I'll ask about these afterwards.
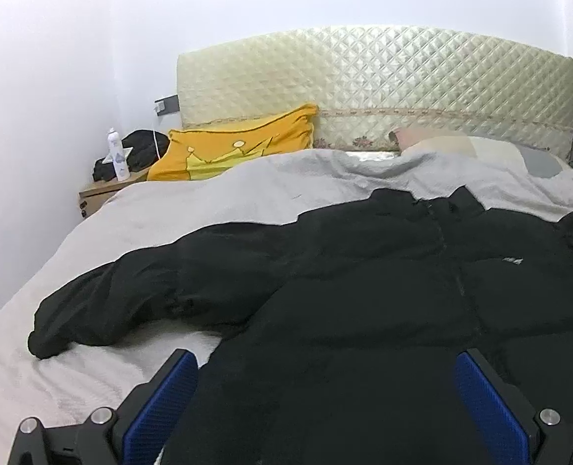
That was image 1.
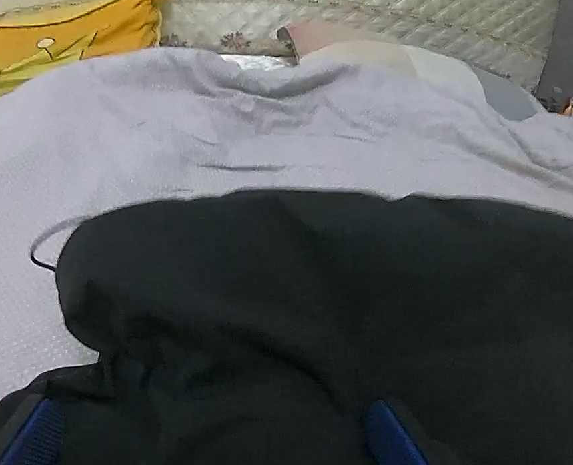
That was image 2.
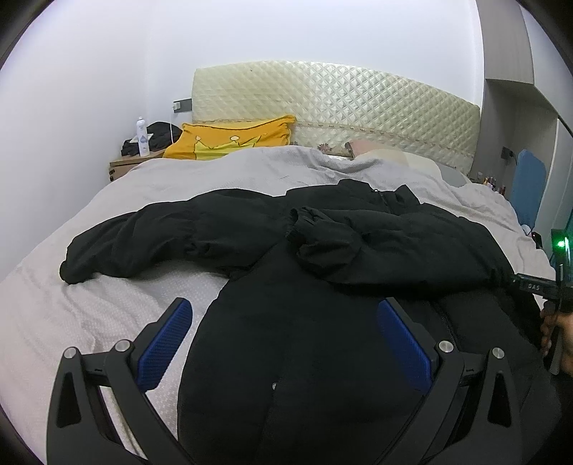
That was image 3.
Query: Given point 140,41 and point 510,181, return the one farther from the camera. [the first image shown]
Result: point 140,41
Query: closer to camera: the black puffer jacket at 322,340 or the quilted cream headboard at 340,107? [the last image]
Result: black puffer jacket
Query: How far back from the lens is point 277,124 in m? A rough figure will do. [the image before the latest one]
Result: 0.56
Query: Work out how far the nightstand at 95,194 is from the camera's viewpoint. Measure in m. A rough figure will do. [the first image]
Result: 1.15
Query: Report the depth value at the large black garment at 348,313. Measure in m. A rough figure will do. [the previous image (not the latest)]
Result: 0.13
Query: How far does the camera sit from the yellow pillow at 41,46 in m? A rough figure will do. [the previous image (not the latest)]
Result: 0.72
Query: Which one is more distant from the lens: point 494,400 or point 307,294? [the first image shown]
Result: point 307,294
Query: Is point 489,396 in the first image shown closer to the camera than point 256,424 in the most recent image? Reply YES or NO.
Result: YES
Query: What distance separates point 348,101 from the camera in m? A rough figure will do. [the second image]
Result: 0.61
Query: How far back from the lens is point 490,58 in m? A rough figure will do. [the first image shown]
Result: 0.84
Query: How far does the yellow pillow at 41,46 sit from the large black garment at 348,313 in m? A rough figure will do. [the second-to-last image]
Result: 0.91
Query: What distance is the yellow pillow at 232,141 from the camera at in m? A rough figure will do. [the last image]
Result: 0.93
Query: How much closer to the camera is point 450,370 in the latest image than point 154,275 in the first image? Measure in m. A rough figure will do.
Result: 0.32
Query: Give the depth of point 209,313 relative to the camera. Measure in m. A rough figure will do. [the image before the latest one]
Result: 0.12
